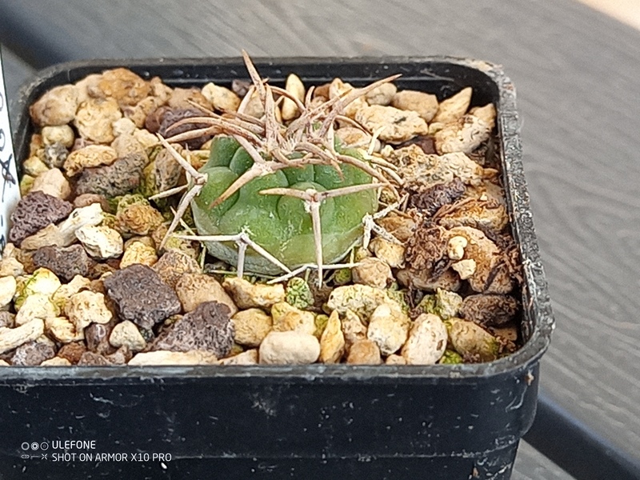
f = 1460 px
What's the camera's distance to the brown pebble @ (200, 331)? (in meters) 0.172
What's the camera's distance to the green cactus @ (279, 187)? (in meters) 0.177
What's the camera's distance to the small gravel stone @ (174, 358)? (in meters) 0.168
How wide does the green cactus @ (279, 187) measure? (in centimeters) 2.5
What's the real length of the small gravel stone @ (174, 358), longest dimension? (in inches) 0.4
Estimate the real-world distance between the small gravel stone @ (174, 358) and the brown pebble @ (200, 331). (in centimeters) 0.5
